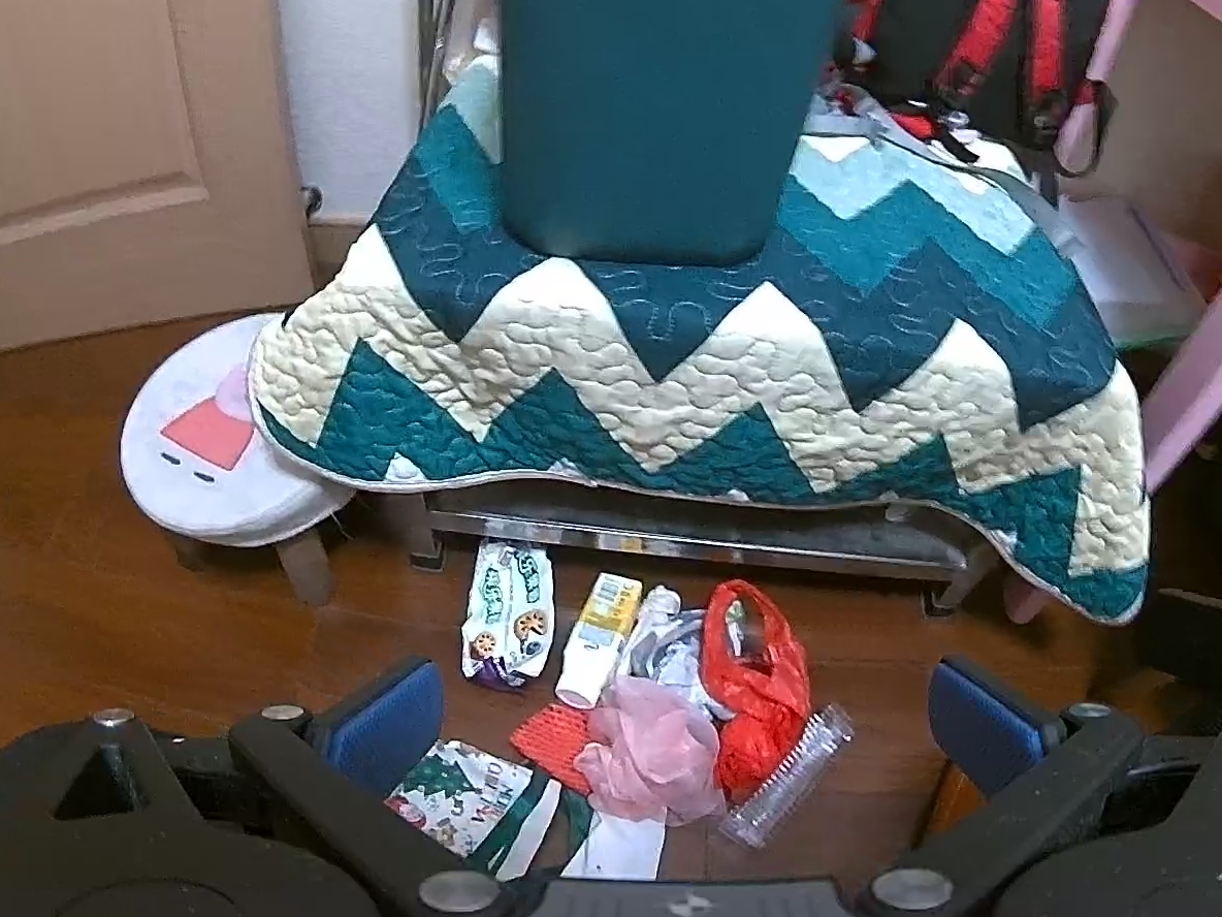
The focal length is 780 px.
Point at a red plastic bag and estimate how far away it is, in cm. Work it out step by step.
Position in the image: (773, 701)
Endpoints: (742, 580), (769, 775)
Size in pixels = sqrt((769 - 742)**2 + (775 - 580)**2) = 197 px
Physical size ~ 18.4 cm
Distance = focal length * physical size / size in pixels = 780 * 18.4 / 197 = 72.9 cm
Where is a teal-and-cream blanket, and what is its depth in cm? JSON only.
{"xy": [904, 347], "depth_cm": 51.8}
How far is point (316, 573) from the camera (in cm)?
71.3
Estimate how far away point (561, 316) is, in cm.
49.5
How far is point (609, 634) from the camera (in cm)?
72.1
